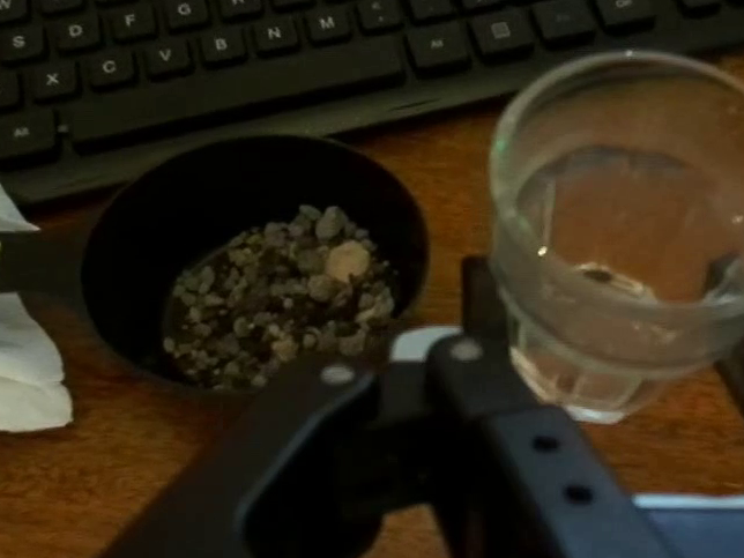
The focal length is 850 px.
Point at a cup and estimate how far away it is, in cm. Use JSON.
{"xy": [657, 186], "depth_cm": 16.7}
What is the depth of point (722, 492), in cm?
23.2
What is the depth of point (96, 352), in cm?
25.2
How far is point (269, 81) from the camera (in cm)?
28.8
